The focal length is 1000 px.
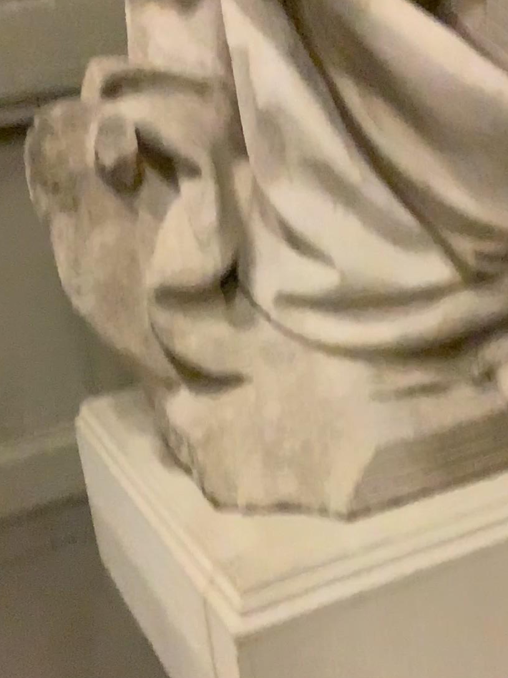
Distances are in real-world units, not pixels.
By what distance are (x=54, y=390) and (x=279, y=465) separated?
1.48m

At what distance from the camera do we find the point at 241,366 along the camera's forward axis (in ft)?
6.48

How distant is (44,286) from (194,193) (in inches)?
49.2

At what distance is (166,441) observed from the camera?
6.85ft

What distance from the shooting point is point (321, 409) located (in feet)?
6.25

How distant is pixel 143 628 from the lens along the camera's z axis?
2362mm

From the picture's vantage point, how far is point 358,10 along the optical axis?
5.42ft

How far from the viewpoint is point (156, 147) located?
2.08m

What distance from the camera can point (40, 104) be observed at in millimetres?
3114

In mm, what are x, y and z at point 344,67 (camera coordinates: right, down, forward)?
(157, -470, 1728)

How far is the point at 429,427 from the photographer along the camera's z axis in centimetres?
189

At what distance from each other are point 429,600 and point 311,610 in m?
0.24

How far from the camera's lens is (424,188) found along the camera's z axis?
174 cm

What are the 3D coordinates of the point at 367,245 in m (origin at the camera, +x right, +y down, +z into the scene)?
(0.21, -0.18, 1.87)

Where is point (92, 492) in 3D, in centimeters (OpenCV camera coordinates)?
(-42, 40, 256)
